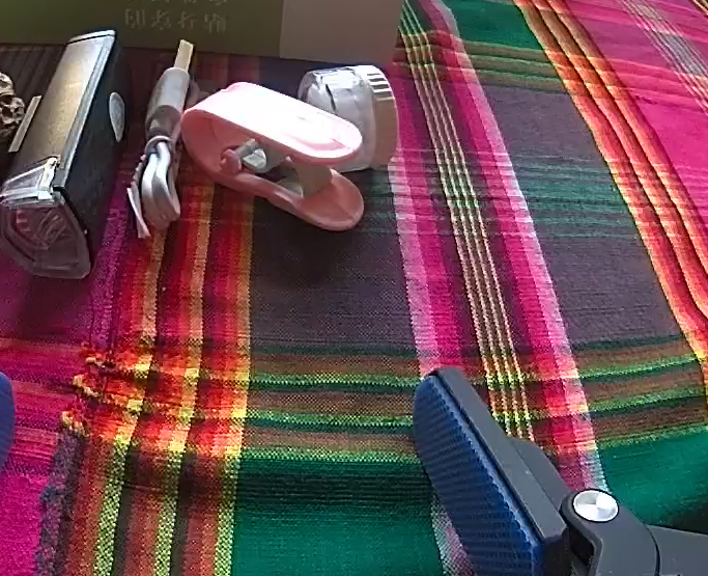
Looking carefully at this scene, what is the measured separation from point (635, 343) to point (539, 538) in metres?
0.090

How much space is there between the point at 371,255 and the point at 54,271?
2.93 inches

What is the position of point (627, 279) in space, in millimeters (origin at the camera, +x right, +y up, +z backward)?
(76, 0, -164)

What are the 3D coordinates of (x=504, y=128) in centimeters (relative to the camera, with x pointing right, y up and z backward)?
(4.9, 4.9, -19.7)

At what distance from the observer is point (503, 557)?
8.2 centimetres

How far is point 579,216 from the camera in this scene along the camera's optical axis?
0.177 metres

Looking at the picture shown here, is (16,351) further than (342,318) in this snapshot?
No

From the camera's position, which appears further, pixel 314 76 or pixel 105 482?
pixel 314 76

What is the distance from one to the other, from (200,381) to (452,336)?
0.186ft

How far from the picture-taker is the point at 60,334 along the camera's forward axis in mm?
125

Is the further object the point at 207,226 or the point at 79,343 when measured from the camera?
the point at 207,226

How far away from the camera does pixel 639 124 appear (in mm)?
214

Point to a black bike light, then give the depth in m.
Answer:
(69, 155), 0.122 m

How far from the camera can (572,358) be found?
0.478ft

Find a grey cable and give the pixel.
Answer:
(160, 160)

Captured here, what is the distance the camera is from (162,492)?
11.0 cm

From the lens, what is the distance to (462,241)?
0.163 m

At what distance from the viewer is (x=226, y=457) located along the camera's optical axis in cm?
11.5

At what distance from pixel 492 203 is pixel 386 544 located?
0.098 metres
